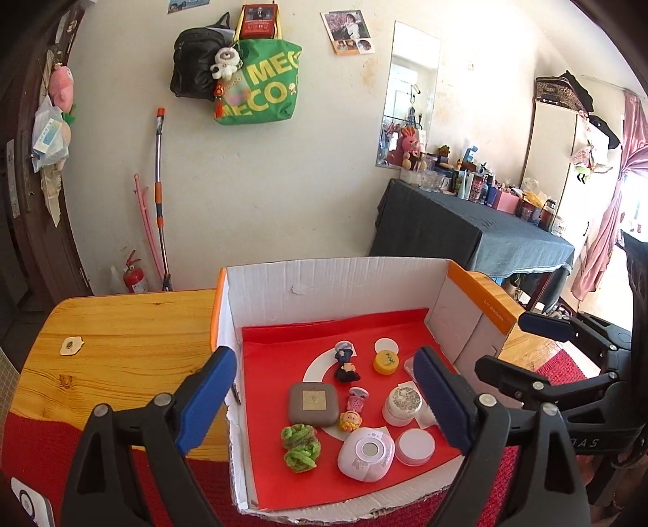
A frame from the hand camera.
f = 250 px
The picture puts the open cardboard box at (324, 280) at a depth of 277 mm.
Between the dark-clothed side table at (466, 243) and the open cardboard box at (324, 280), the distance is 696 mm.
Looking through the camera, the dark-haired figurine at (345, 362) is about 266 mm away.
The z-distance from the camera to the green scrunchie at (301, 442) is 174 mm.
